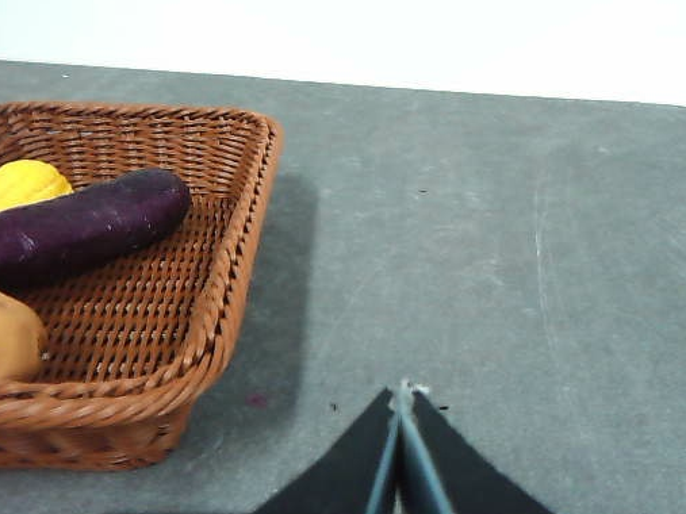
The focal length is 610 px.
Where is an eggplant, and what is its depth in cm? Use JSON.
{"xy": [46, 241], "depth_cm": 29.1}
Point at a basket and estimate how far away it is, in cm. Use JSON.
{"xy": [142, 326], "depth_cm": 30.9}
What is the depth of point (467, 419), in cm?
29.2
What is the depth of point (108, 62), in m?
0.686
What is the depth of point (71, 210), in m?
0.309
